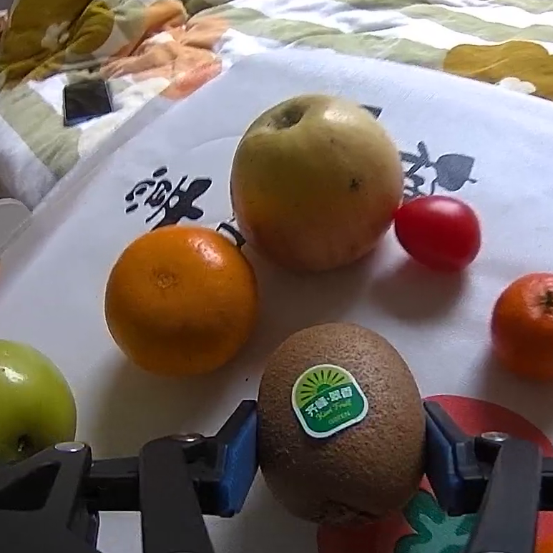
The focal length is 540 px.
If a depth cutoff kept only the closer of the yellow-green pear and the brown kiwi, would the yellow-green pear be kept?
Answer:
No
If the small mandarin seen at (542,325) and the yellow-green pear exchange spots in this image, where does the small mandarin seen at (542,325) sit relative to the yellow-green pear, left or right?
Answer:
Left
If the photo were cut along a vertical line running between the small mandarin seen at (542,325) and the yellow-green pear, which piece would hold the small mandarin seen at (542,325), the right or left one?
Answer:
Right
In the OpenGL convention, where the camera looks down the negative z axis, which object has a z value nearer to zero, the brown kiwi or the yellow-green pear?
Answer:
The brown kiwi
